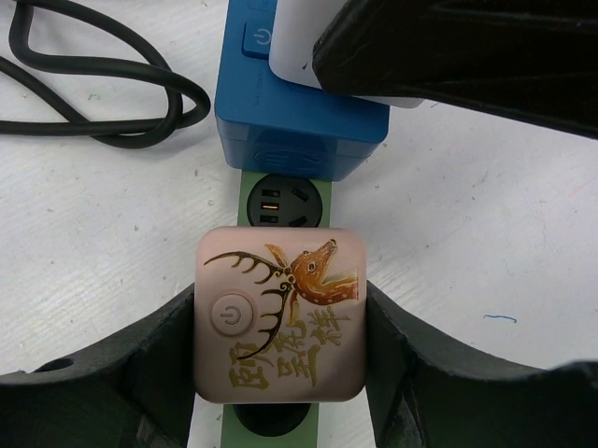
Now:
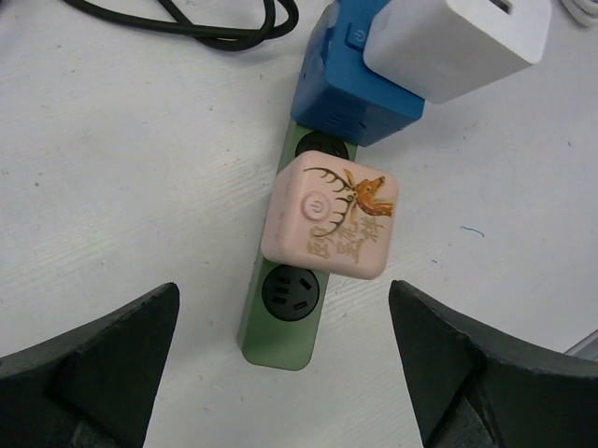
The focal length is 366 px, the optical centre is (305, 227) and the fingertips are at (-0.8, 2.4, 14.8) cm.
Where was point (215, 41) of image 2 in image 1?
[118, 138]
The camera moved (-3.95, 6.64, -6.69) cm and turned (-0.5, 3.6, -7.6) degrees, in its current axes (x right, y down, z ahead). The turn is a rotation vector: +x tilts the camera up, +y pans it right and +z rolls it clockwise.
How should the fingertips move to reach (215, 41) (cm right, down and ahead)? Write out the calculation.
Match in image 1: (118, 138)
Lens distortion: small
With the camera's turn undone = (118, 138) rotated by (0.5, -3.6, 7.6) degrees = (102, 105)
Shift in x = 102 - 215 = -113 px
Pixels from centre = 102 - 305 = -203 px
Depth = (focal length * move right - pixels from centre * move ahead) / shift = (366 * (-3.95) - (-203) * (-6.69)) / (-113) = (-1445.7 - 1358.07) / (-113) = -2803.77 / (-113) = 24.8 cm
Right of the camera: about -6.2 cm
Down from the camera: about -12.7 cm
From the fingertips = (right, down, depth) - fingertips = (-6.2, -12.7, 24.8) - (-0.8, 2.4, 14.8) = (-5.4, -15.1, 10.0) cm
If I closed now, would that point be between the fingertips? no
